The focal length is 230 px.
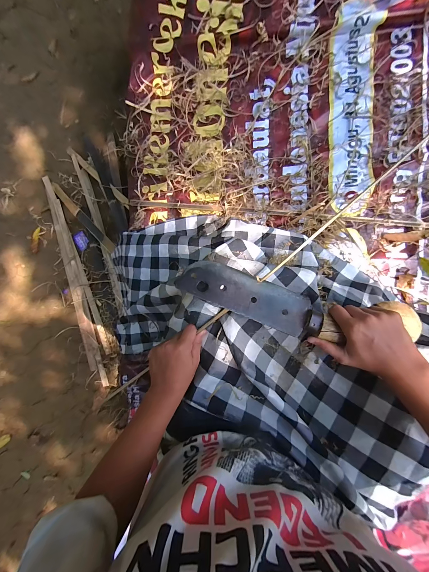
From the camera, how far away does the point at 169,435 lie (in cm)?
44.0

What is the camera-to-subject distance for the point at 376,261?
1.709ft

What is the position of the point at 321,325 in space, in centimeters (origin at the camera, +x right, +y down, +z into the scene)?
(16.3, 6.0, 34.4)

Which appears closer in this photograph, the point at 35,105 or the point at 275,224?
the point at 275,224

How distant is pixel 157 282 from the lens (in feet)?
1.823

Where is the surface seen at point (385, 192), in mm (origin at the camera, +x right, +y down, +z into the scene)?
(405, -222, 535)

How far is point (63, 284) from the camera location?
3.553 feet

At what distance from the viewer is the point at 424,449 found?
0.336 meters

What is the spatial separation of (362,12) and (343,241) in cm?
51.1

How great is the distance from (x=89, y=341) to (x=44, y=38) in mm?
1425

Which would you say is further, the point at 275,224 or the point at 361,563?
the point at 275,224

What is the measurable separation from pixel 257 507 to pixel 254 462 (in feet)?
0.207

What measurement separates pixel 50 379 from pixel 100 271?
1.905ft

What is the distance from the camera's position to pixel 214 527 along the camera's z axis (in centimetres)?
21.8

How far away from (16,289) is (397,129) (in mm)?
1554

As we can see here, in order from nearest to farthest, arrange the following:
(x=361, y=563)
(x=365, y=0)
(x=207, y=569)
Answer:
(x=207, y=569) → (x=361, y=563) → (x=365, y=0)

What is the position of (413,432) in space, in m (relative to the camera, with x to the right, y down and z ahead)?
(0.301, 0.221, 0.343)

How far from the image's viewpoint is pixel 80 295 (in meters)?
1.061

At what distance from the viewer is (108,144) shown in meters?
1.034

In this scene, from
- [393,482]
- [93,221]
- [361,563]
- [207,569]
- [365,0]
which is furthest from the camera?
[93,221]

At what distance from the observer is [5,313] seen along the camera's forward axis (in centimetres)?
110.9

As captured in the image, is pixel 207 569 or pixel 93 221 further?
pixel 93 221

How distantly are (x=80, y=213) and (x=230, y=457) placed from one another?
3.375ft
